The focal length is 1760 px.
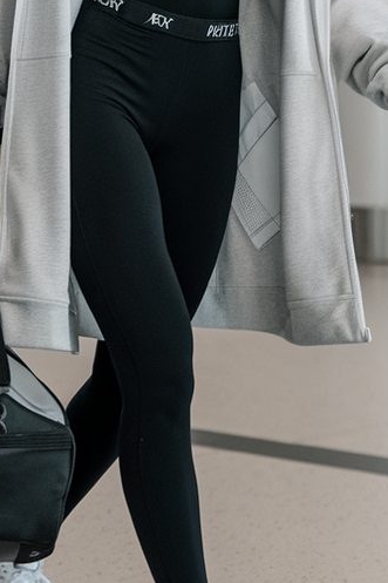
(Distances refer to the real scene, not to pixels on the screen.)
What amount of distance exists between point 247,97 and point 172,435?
52cm

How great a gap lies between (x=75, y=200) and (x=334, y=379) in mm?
2787

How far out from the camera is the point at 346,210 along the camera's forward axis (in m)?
2.58

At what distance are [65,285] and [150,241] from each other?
0.14m

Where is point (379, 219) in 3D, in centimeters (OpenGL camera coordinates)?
(78, 30, -742)

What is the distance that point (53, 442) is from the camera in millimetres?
2397

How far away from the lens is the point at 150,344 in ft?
7.94

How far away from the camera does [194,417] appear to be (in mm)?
4657

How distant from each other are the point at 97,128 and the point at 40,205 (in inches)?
5.3

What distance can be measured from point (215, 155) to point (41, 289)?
1.07ft

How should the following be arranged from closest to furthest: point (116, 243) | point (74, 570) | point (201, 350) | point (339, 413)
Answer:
point (116, 243) → point (74, 570) → point (339, 413) → point (201, 350)

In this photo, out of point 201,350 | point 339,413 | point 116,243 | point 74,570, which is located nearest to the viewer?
point 116,243

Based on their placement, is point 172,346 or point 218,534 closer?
point 172,346

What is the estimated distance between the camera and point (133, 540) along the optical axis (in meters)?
3.58

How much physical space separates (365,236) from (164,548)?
16.7 feet

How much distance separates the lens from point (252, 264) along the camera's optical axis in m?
2.67

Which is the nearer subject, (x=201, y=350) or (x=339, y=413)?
(x=339, y=413)

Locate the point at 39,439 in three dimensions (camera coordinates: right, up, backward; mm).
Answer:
(-209, -198, -2387)

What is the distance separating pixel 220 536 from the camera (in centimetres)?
356

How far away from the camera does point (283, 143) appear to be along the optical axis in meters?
2.56

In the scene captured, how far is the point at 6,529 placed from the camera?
2.38 m

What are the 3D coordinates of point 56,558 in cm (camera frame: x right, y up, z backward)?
(-26, -51, -343)

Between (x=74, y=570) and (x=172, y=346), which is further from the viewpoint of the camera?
(x=74, y=570)
